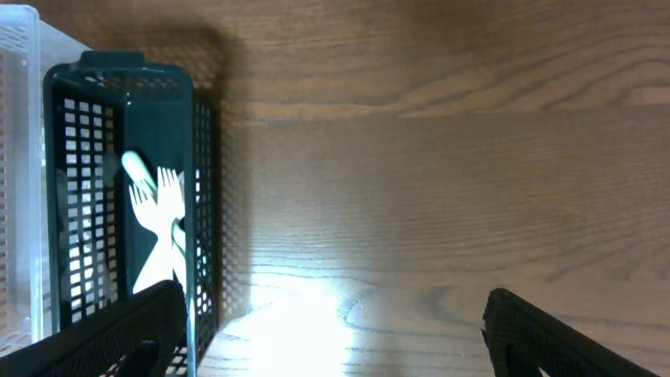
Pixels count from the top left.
I'd like the distance from the camera to point (278, 123). (Unit: cm) Format: JSON

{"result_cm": 36.1}

How far away does point (504, 263) sit from the point where this was shot? (Unit: cm) Format: JSON

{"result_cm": 35.5}

How far does the camera sit from point (116, 53)? (Unit: cm) Format: JSON

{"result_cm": 27.5}

Using depth, how far is point (116, 53) from point (504, 263)? (Unit: cm) Format: JSON

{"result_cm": 41.1}

Where along the depth axis is point (440, 356), counting from the camera? (Unit: cm) Format: JSON

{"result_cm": 36.4}

For this image, determine the depth of point (393, 337). (Unit: cm) Format: JSON

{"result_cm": 36.6}

Say the depth of point (602, 78). (Unit: cm) Format: JSON

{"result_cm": 33.9}

Checking: how far is point (402, 117) from my camera right now? (Unit: cm) Format: JSON

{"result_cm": 35.3}

